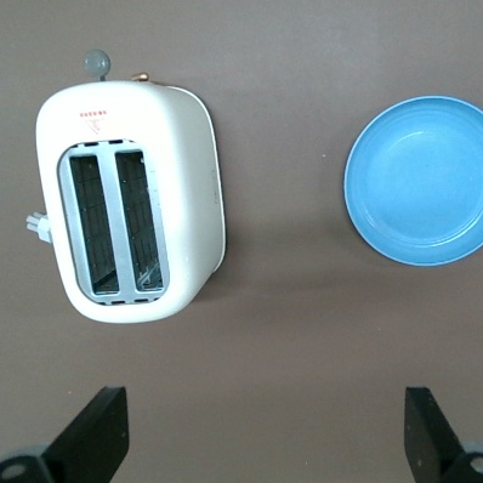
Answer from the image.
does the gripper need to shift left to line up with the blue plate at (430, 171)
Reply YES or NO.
NO

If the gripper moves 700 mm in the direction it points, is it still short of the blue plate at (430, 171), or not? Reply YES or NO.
NO

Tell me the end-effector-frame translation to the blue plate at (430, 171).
167 mm to the right, 83 mm up, 404 mm forward

